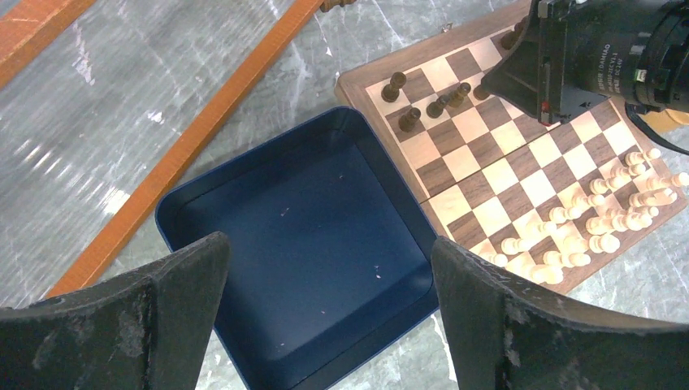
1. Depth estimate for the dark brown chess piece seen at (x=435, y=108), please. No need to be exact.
about 34cm
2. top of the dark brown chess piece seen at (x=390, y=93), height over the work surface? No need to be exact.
about 6cm
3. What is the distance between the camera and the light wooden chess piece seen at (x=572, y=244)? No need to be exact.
about 33cm
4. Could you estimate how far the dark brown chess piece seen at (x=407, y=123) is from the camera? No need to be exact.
about 33cm
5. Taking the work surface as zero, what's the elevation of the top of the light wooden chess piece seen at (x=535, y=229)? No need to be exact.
about 5cm
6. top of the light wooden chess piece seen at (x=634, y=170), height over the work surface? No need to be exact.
about 4cm
